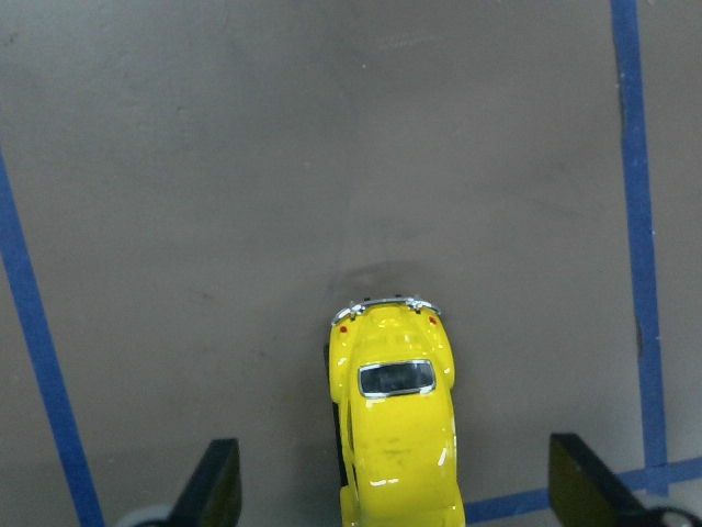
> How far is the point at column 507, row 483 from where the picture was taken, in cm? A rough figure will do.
That's 22 cm.
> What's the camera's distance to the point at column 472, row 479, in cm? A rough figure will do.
Looks like 21 cm.
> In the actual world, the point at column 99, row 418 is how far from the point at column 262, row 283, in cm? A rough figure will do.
About 9 cm apart.
